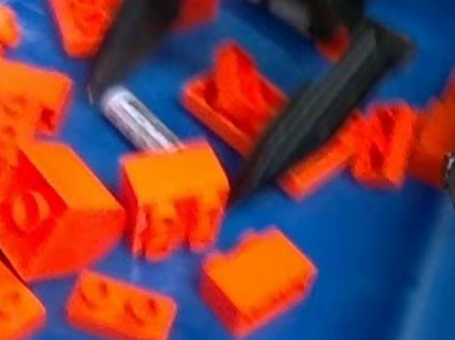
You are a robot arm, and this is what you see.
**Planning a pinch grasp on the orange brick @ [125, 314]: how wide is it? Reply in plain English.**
The width across the orange brick @ [125, 314] works out to 1.7 cm.

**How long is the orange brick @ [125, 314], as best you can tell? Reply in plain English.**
Physically, the orange brick @ [125, 314] is about 3.1 cm in length.

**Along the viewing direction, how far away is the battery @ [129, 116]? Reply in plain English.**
The battery @ [129, 116] has a depth from the camera of 27.3 cm.

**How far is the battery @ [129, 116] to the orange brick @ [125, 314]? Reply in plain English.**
Going straight from the battery @ [129, 116] to the orange brick @ [125, 314] covers 7.9 cm.

